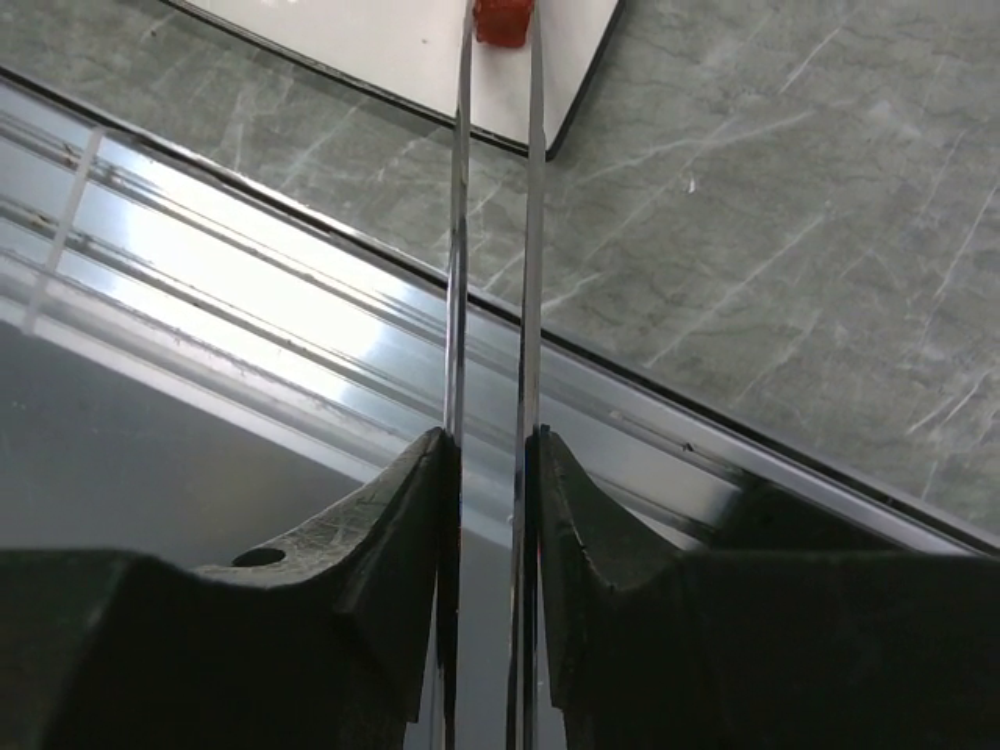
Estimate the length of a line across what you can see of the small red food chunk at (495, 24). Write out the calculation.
Physical size ≈ 1.8 cm
Endpoints: (475, 24), (528, 24)
Size in pixels = 528 − 475 = 53 px
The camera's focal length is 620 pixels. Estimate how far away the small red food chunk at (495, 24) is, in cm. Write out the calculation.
Distance from the camera = focal length × physical size / size in pixels = 620 × 1.8 / 53 = 21.1 cm
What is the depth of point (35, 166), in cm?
24.0
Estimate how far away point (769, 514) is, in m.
0.263
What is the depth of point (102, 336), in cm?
25.2
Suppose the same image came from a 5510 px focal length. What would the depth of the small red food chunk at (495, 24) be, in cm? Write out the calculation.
Distance from the camera = focal length × physical size / size in pixels = 5510 × 1.8 / 53 = 187.1 cm
